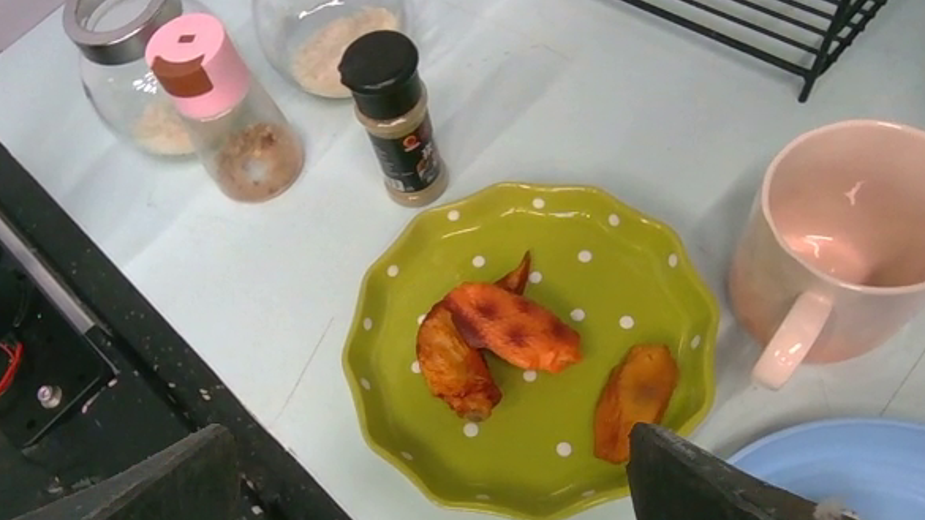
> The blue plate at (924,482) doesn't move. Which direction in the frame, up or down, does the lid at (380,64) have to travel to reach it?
down
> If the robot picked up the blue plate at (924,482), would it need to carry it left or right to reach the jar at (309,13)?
left
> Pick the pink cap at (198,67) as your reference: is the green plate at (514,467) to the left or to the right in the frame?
right
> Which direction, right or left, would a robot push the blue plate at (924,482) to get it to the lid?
left
